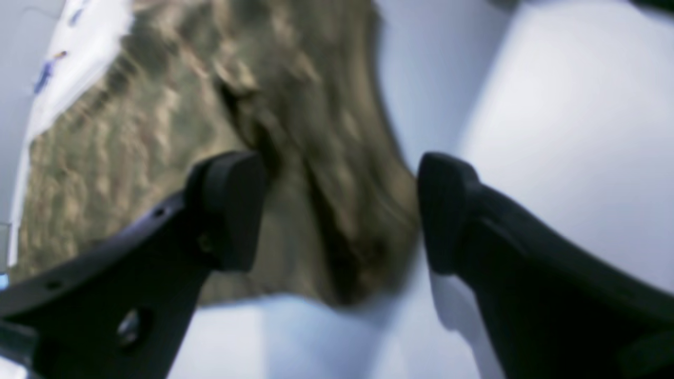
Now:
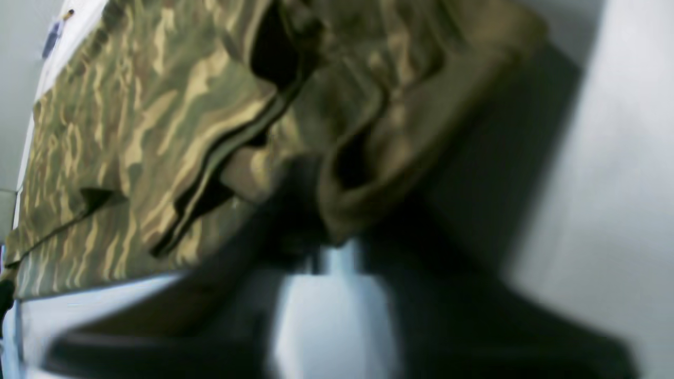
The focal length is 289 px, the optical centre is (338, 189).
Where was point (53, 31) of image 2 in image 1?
[45, 70]
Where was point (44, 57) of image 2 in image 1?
[36, 93]
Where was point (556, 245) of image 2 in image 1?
[427, 301]
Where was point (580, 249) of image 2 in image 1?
[439, 304]
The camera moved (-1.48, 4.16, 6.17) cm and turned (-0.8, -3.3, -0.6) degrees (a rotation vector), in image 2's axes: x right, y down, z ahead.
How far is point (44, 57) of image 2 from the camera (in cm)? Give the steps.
Match in image 1: (36, 93)
Lens distortion: small
Corrected for the turn = (36, 93) rotated by (0.8, 3.3, 0.6) degrees = (69, 91)
Shift in y = 91 - 57 = 34 px
Pixels from centre = 91 - 189 = -98 px
Depth = (focal length * move down - pixels from centre * move ahead) / shift = (289 * 4.16 - (-98) * 6.17) / 34 = (1202.24 - (-604.66)) / 34 = 1806.9 / 34 = 53.1 cm
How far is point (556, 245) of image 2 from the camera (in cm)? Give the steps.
Match in image 1: (427, 301)
Lens distortion: small
Corrected for the turn = (427, 301) rotated by (0.8, 3.3, 0.6) degrees = (444, 300)
Shift in x = 444 - 556 = -112 px
Pixels from centre = 444 - 338 = 106 px
Depth = (focal length * move right - pixels from centre * move ahead) / shift = (289 * (-1.48) - 106 * 6.17) / (-112) = (-427.72 - 654.02) / (-112) = -1081.74 / (-112) = 9.7 cm
